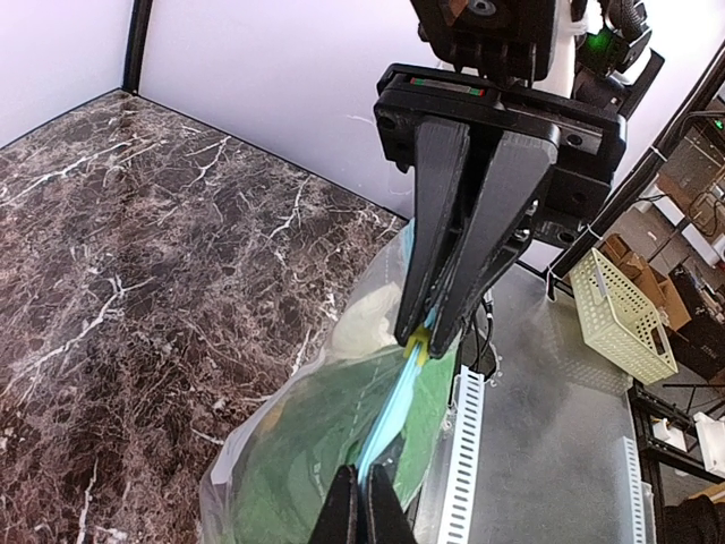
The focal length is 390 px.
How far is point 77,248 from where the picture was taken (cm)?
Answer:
39.1 cm
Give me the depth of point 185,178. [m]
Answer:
0.546 m
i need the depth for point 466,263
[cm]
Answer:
12.2 cm
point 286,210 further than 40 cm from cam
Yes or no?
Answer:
yes
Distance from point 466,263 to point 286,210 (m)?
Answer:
0.494 m
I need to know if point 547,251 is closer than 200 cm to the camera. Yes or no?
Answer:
yes
